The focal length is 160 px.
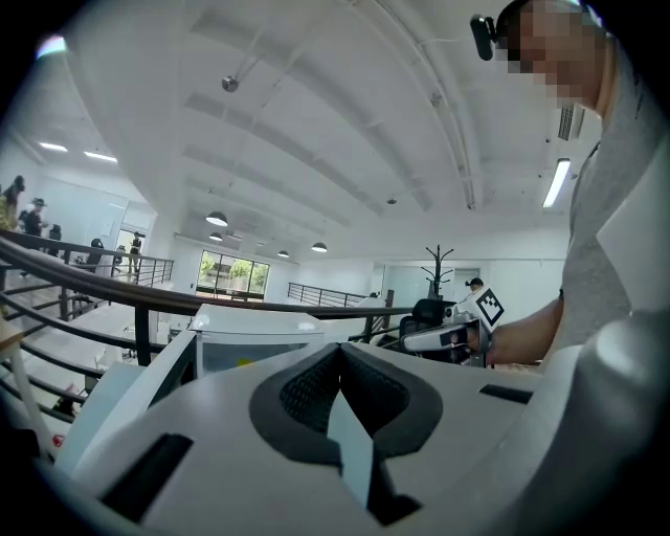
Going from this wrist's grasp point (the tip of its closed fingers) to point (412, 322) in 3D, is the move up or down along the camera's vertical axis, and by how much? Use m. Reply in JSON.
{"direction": "down", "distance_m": 0.368}

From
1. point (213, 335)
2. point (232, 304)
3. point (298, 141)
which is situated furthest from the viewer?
point (298, 141)

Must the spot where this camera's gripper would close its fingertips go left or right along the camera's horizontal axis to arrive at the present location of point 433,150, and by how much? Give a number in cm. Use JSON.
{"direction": "right", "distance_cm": 169.7}

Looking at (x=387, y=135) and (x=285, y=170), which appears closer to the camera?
(x=387, y=135)

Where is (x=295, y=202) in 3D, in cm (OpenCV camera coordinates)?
(-125.9, -199.3, 460.2)

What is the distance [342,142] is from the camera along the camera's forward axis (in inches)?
98.71

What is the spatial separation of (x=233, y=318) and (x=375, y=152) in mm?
3176

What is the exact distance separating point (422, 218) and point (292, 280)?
5.024 metres

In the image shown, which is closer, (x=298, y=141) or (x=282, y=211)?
(x=298, y=141)

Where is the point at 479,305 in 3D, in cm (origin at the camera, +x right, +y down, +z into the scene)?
(24.0, 6.4, 20.7)

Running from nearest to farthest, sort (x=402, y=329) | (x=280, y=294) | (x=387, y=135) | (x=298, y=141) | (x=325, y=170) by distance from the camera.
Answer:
(x=402, y=329)
(x=387, y=135)
(x=298, y=141)
(x=325, y=170)
(x=280, y=294)

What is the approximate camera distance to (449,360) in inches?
8.50

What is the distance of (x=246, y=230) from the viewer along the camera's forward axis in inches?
228.02

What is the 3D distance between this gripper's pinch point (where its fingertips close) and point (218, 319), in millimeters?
409

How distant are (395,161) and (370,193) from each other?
1.364 m

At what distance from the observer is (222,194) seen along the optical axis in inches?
152.62

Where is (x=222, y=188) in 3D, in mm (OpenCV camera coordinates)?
(-3350, -2298, 3779)

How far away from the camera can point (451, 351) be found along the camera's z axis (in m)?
0.209

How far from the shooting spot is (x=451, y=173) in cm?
249.0

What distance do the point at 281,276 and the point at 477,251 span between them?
21.432 feet

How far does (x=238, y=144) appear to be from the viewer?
8.228ft

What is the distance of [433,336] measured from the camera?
0.204 metres

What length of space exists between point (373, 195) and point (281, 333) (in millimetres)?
4360

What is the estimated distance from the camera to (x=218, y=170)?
9.993ft

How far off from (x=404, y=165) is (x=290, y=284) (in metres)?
5.379

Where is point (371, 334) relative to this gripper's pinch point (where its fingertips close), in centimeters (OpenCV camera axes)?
(28.2, 51.5, 114.1)

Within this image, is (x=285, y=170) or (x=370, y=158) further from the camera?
(x=285, y=170)
